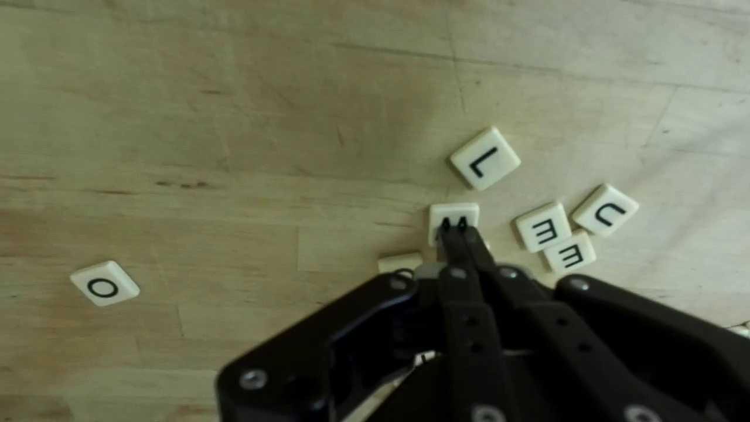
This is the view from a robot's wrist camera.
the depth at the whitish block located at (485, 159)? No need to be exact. It's about 15 cm away.
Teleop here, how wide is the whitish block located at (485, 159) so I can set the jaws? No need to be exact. Close to 2 cm.
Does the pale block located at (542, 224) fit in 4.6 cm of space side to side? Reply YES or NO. YES
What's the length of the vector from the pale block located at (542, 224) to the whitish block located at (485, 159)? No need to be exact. Best guess: 4 cm.
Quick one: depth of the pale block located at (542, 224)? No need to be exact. Estimated at 17 cm.
